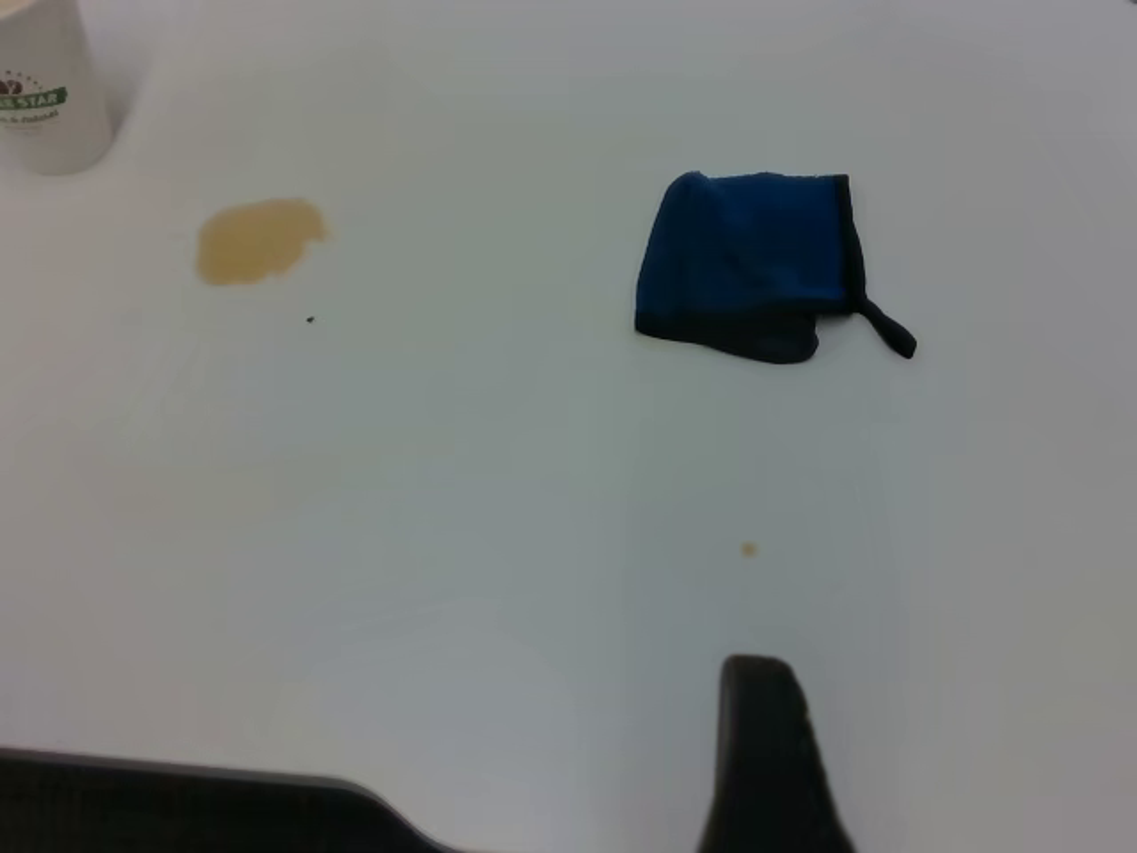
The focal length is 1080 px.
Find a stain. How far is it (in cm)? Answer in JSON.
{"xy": [254, 240], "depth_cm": 62.3}
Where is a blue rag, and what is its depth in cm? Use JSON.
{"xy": [752, 256], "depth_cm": 60.3}
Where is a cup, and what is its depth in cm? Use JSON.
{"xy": [57, 132], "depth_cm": 62.2}
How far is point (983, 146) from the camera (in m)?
0.67
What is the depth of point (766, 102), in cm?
68.8
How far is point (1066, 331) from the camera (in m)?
0.59
